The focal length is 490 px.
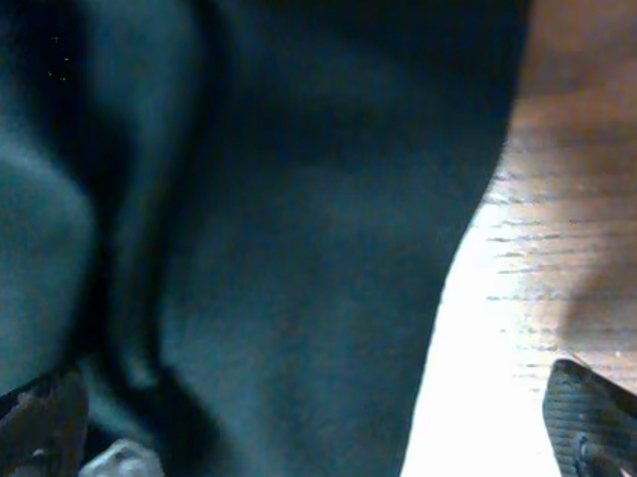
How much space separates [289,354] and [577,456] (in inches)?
2.20

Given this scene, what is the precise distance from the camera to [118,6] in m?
0.09

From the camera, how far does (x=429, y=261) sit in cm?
10.1

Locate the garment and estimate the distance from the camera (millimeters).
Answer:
[211, 181], 99 millimeters

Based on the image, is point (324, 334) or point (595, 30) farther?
point (324, 334)

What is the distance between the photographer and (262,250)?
3.99 inches

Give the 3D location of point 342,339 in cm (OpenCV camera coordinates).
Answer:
(0.5, 2.2, 10.7)

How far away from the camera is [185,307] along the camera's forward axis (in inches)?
4.14

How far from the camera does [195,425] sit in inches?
4.35

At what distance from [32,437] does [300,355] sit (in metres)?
0.05

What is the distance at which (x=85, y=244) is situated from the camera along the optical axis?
102mm

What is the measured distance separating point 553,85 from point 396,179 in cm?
3.2

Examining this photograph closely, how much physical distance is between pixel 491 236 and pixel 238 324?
5.6 cm

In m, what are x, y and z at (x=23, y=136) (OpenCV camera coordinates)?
(-0.057, -0.020, 0.093)

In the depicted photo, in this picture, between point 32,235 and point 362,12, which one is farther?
point 32,235

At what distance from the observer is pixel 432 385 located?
0.12 m

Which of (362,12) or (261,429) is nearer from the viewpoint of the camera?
(362,12)

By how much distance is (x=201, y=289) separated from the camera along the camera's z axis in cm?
10.4
